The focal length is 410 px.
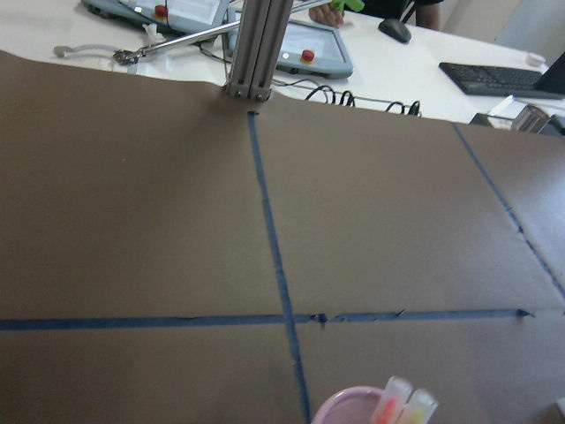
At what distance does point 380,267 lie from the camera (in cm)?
49.6

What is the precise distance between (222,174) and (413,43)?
3.289 feet

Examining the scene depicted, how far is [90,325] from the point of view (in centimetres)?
36.3

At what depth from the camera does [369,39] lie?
3.928 feet

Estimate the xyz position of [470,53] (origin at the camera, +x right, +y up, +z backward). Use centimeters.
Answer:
(61.5, 53.0, -134.8)

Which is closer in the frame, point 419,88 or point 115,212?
point 115,212

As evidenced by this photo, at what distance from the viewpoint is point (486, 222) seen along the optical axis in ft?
1.998

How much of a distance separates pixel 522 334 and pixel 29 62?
732 mm

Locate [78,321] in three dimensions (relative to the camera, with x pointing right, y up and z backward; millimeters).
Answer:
(-181, -95, -362)

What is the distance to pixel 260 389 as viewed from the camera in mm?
366

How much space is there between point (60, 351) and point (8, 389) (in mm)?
44

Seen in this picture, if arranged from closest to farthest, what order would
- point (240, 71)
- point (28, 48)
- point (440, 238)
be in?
point (440, 238)
point (240, 71)
point (28, 48)

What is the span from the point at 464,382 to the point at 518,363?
0.083 metres

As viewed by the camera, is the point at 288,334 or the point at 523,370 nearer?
the point at 288,334

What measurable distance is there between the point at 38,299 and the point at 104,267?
0.203 feet

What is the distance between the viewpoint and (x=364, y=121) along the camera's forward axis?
698 mm

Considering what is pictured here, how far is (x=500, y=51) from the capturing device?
56.71 inches

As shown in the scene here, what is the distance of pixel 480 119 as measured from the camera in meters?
0.910

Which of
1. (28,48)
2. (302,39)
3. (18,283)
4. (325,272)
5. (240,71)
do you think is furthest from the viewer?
(302,39)

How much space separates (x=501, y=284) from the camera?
0.532m

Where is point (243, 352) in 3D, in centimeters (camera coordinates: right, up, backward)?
(-3.7, -12.9, -38.3)

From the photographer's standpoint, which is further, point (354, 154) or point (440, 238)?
point (354, 154)

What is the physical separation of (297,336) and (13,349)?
0.807 feet
